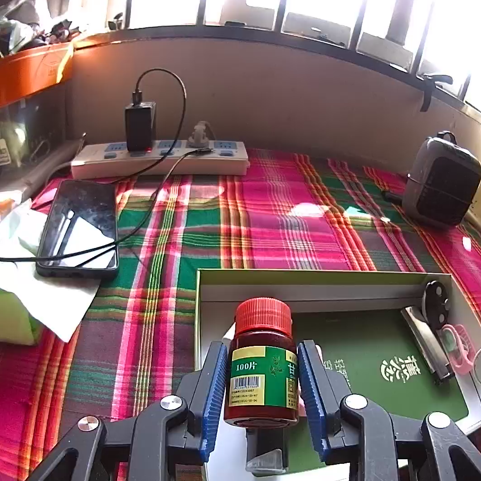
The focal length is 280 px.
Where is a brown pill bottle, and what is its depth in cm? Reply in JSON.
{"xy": [261, 391], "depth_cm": 9.8}
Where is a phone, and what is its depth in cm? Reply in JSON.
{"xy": [83, 213], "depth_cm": 23.6}
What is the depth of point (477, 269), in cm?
32.1
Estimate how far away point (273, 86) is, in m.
0.412
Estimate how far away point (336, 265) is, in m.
0.270
